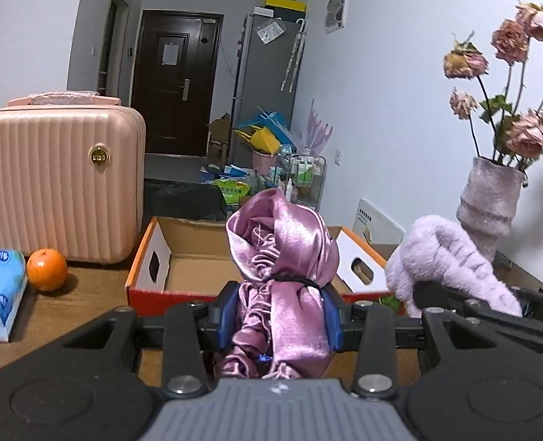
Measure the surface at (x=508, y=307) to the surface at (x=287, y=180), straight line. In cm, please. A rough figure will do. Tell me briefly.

I get 203 cm.

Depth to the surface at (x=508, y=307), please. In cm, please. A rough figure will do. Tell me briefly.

Maybe 14 cm.

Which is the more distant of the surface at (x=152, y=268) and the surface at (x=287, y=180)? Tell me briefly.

The more distant is the surface at (x=287, y=180).

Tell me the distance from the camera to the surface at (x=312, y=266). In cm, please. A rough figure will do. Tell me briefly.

Approximately 14 cm.

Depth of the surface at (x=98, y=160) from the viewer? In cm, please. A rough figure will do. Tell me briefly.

I'd say 39 cm.

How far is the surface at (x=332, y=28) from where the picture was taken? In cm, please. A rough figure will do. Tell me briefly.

I'd say 200 cm.

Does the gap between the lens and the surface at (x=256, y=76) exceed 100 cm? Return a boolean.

true

